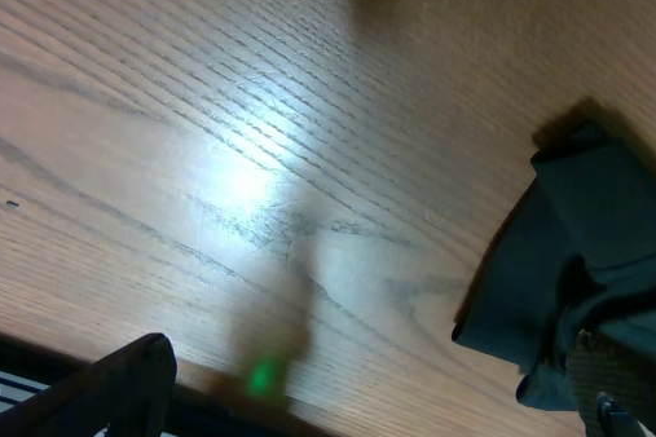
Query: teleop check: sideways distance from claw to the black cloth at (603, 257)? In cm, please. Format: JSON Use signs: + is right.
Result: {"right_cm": 11.3}
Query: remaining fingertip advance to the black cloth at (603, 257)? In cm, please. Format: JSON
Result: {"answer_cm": 10.0}
